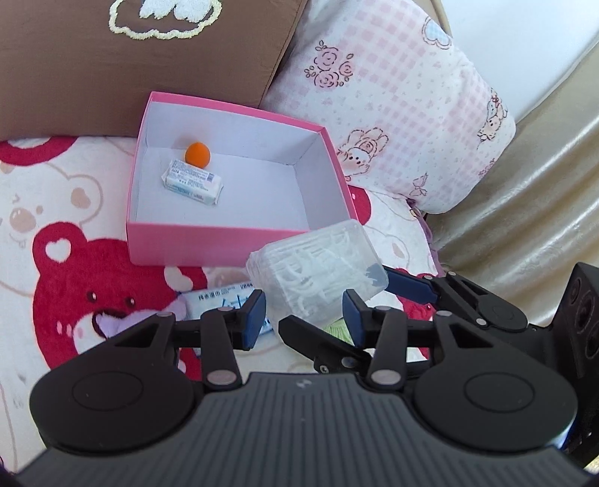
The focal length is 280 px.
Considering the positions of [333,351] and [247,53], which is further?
[247,53]

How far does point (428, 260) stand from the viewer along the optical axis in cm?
60.3

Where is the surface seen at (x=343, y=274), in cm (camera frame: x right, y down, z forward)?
(2.7, 2.8, 17.7)

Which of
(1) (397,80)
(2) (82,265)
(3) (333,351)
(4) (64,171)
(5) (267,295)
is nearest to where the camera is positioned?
(3) (333,351)

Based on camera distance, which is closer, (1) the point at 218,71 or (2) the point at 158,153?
(1) the point at 218,71

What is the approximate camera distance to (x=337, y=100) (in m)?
0.428

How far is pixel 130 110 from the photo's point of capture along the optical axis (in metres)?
0.322

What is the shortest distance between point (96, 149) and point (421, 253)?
2.209 ft

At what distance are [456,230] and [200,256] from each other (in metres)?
0.868

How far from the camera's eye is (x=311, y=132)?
45.1cm

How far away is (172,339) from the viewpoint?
0.259 feet

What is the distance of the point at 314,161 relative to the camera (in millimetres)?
468

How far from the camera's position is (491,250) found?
2.576ft

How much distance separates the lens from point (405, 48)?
0.368 m

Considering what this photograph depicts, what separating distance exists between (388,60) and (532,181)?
0.651 m

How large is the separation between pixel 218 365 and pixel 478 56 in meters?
0.823

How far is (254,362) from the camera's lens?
322 mm

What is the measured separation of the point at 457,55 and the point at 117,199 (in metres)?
0.621

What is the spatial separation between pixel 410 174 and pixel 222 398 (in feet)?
2.098

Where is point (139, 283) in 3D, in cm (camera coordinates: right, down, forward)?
(-19.7, 6.5, 29.5)

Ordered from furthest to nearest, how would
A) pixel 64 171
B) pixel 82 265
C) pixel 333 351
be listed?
pixel 64 171 → pixel 82 265 → pixel 333 351

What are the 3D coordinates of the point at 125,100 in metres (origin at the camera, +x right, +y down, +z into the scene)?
(-0.248, -0.182, 0.304)
